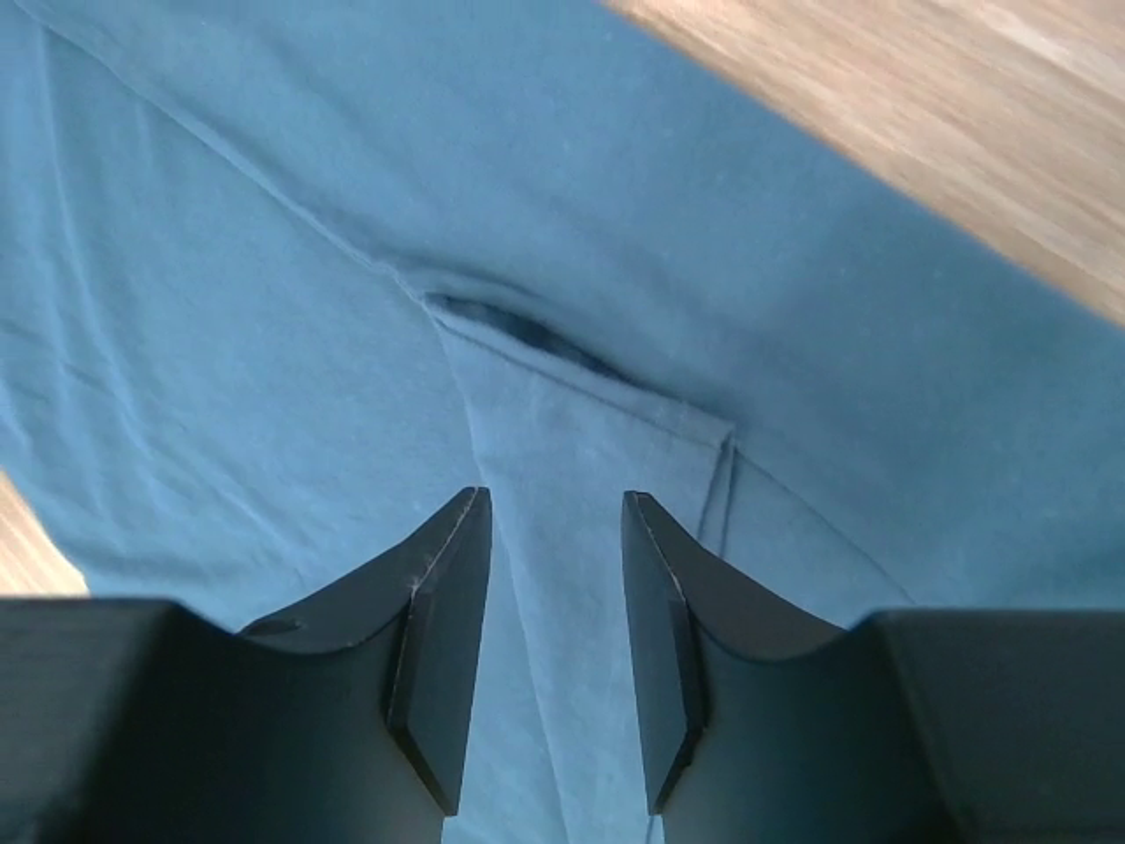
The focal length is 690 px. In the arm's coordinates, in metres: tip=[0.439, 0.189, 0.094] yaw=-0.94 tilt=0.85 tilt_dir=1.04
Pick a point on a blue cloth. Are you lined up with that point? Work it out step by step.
Blue cloth: at (348, 262)
Where the gripper would land if it went straight down: (656, 453)
Gap right in the picture ~ -0.122 m
Gap up in the picture ~ 0.064 m
Picture right, in the arm's axes = (cos(yaw), sin(yaw)) = (cos(-0.94), sin(-0.94)) = (0.590, -0.808)
Picture up, in the arm's axes = (-sin(yaw), cos(yaw)) = (0.808, 0.590)
Move = gap right * picture right + gap up * picture up = -0.122 * (0.590, -0.808) + 0.064 * (0.808, 0.590) = (-0.020, 0.136) m
Target = tip + move = (0.439, 0.189) + (-0.020, 0.136) = (0.419, 0.325) m
Length of the move = sqrt((-0.020)**2 + 0.136**2) = 0.137 m
Lined up (within 0.02 m)? 0.137 >= 0.02, so no
